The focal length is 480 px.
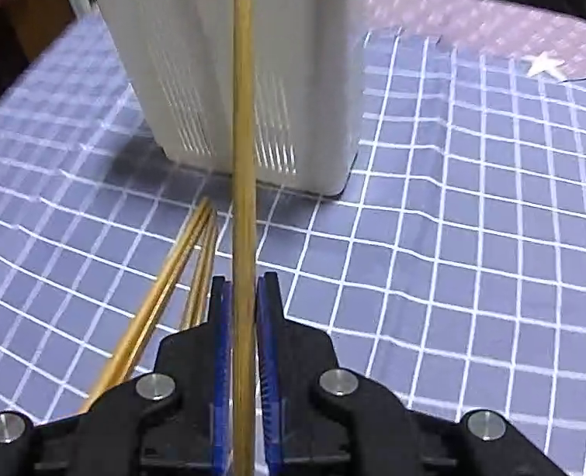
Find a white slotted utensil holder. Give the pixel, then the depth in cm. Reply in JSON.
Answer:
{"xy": [301, 60], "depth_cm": 21.1}

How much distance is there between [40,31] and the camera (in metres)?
1.24

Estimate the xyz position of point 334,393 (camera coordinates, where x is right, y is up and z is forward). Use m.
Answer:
(0.008, -0.027, 0.081)

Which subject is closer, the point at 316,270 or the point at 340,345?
the point at 340,345

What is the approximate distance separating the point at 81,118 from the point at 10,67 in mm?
1357

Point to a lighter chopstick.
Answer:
(242,132)

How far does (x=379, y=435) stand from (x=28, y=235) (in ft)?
1.01

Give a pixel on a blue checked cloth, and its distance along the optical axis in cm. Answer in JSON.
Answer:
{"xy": [473, 248], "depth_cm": 27.3}

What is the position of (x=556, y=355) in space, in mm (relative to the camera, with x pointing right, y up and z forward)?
(146, -68, 231)

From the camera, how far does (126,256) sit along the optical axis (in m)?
0.29

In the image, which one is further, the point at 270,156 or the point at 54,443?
the point at 270,156

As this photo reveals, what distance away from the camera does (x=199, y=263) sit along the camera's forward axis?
28.0 cm

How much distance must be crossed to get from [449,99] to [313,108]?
15.7cm

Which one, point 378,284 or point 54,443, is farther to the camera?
point 378,284

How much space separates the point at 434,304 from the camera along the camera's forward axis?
0.842 feet

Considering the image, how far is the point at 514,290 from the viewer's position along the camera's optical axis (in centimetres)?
25.5

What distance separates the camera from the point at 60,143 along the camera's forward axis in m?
0.35

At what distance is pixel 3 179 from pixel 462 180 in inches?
13.78

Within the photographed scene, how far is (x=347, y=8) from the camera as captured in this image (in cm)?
18.9

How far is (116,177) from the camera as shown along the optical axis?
326mm
